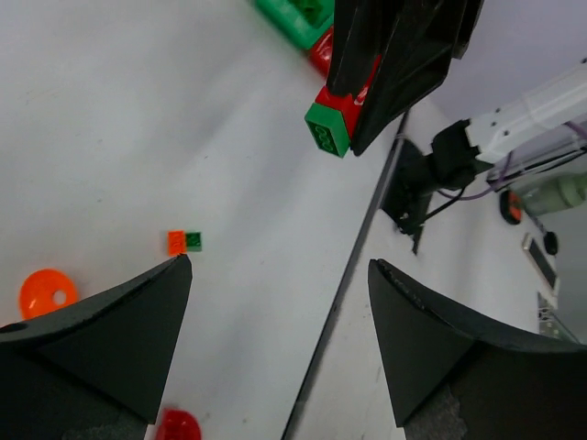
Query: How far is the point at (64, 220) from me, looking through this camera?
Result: Estimated at 12.3 inches.
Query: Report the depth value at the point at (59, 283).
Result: Its depth is about 11.0 inches.
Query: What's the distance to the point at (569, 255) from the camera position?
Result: About 41.8 inches.
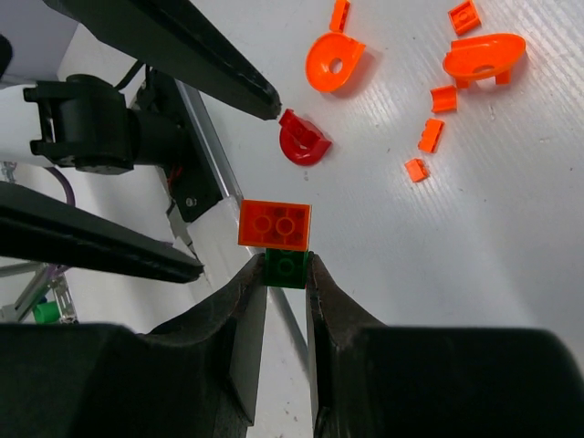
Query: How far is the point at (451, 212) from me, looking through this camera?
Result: Estimated at 10.4 inches.
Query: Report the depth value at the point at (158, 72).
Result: Its depth is about 17.4 inches.
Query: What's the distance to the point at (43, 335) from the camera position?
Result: About 1.3 inches.
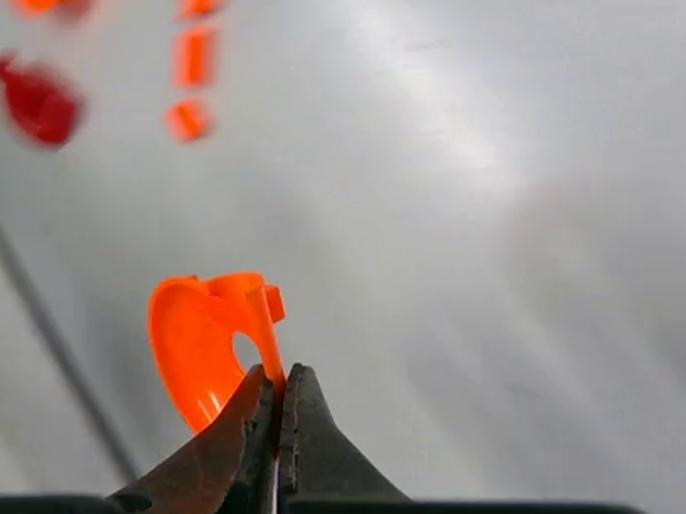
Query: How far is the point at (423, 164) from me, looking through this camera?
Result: Estimated at 9.7 inches.
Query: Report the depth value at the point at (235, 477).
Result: Its depth is about 3.2 inches.
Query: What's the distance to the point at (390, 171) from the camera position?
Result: About 10.0 inches.
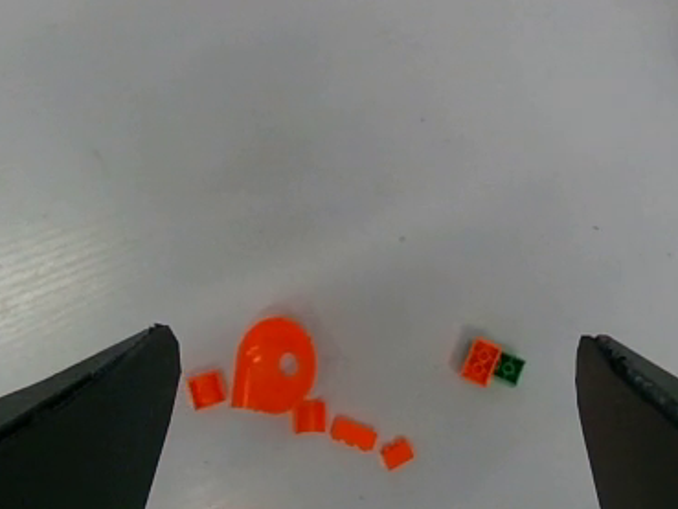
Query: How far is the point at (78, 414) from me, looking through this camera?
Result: Estimated at 4.3 inches.
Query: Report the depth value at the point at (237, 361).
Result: Its depth is about 14.7 inches.
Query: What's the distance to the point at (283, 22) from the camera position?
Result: About 15.6 inches.
